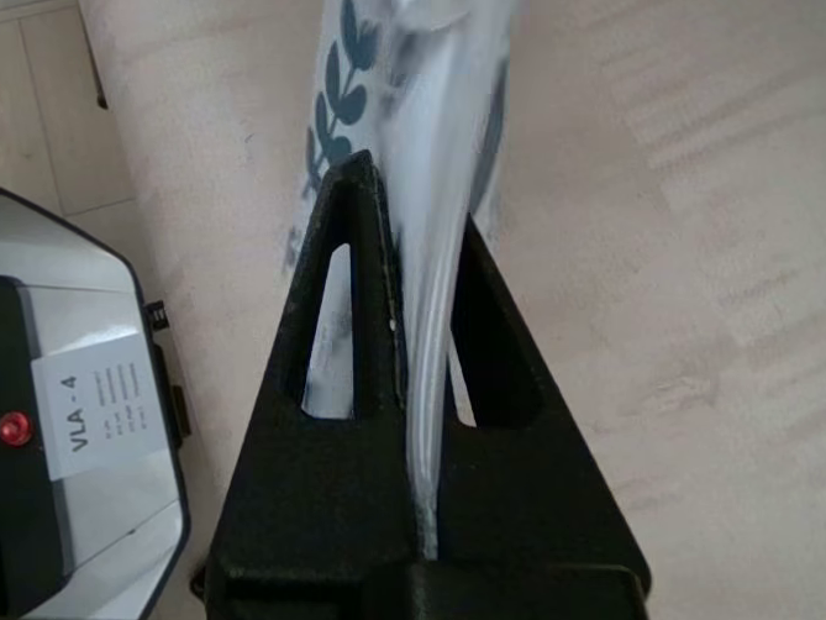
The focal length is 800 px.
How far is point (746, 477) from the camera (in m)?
0.17
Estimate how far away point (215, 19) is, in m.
0.22
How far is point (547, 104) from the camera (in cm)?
21.2
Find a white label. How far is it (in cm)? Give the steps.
Pixel: (100, 410)
Endpoints: (82, 347), (113, 465)
Apparent span = √((113 − 82)² + (465 − 347)²) = 122 px
Physical span ≈ 10.6 cm
Depth = focal length × physical span / apparent span = 800 × 10.6 / 122 = 69.5 cm
